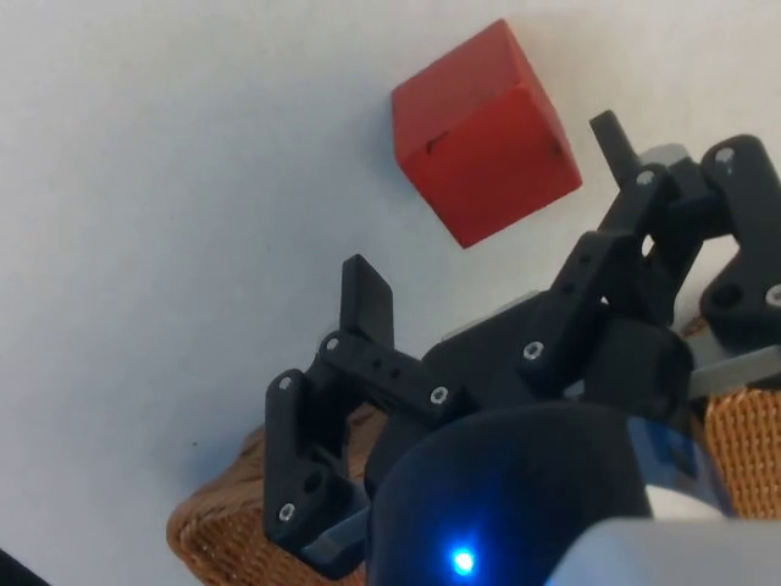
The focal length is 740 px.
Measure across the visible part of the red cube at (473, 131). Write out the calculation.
Actual span ≈ 6.7 cm
Opposite edges: (435, 61), (520, 217)
Span in the image = √((520 − 435)² + (217 − 61)²) = 178 px
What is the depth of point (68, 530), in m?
0.495
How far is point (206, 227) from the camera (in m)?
0.331
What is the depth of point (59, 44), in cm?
27.6
